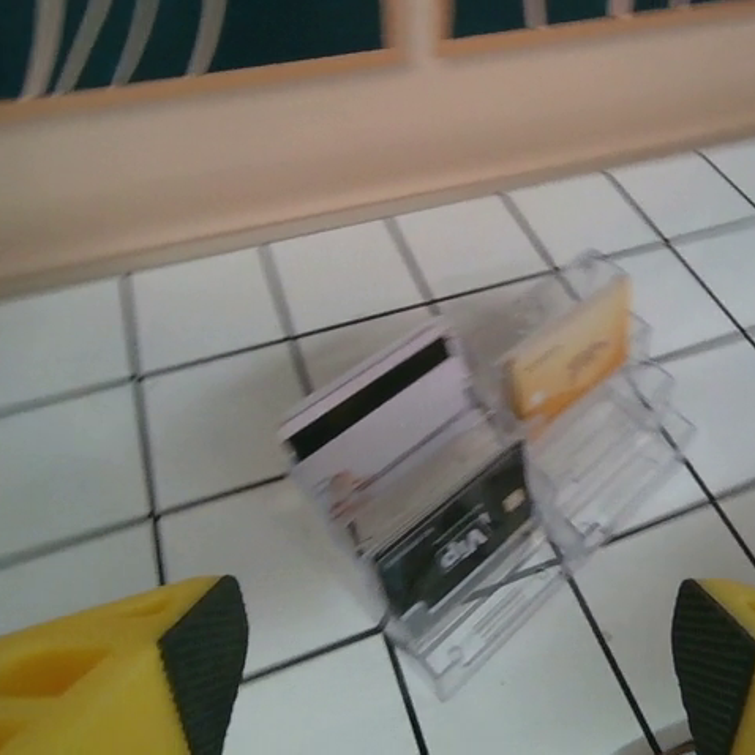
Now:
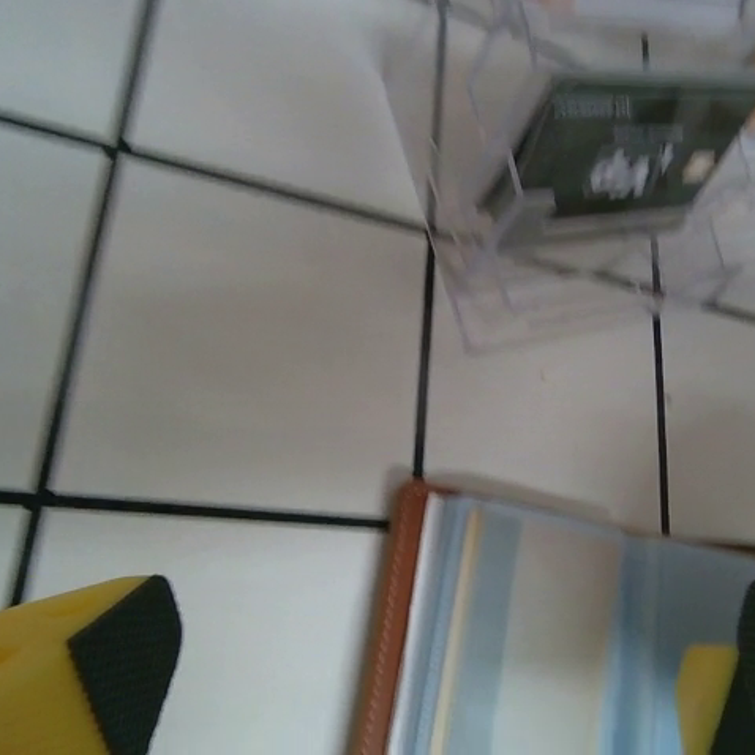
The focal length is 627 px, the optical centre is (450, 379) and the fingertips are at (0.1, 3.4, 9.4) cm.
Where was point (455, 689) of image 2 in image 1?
out of view
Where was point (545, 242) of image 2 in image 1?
[441, 615]
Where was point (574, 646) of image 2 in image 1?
out of view
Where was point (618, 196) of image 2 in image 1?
[470, 552]
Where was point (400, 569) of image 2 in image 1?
out of view
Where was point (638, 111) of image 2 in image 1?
[439, 522]
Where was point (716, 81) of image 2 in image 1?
[477, 470]
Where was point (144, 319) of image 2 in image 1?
out of view
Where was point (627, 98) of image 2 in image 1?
[425, 525]
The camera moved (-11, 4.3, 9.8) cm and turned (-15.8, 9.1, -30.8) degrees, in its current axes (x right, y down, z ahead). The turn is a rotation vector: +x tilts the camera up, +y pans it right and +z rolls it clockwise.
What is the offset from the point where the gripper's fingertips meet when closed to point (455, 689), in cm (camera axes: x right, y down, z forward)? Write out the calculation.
In image 1: out of view, so can't triangulate
Estimated depth ≈ 17.3 cm
Right of the camera = (x - centre x) × depth / focal length = (455 - 450) × 17.3 / 627 = 0.1 cm
Down from the camera = (y - centre y) × depth / focal length = (689 - 379) × 17.3 / 627 = 8.6 cm
Offset = (right, down, depth) - fingertips = (0.1, 8.6, 17.3) - (0.1, 3.4, 9.4) = (0.0, 5.2, 7.9) cm
If I closed now, would that point be between the fingertips? no
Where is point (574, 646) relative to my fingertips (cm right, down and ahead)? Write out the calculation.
In image 1: out of view, so can't triangulate
Estimated depth ≈ 18.9 cm
Right of the camera = (x - centre x) × depth / focal length = (574 - 450) × 18.9 / 627 = 3.7 cm
Down from the camera = (y - centre y) × depth / focal length = (646 - 379) × 18.9 / 627 = 8.0 cm
Offset = (right, down, depth) - fingertips = (3.7, 8.0, 18.9) - (0.1, 3.4, 9.4) = (3.6, 4.6, 9.5) cm
If I closed now, would that point be between the fingertips? no
